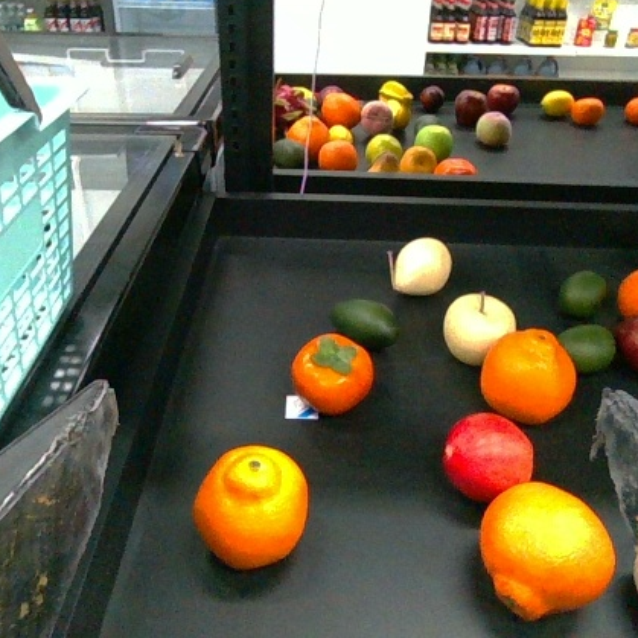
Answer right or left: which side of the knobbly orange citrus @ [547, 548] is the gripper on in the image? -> left
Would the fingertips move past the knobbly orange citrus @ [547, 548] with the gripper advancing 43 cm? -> Yes.
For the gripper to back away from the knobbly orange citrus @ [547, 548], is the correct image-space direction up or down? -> up
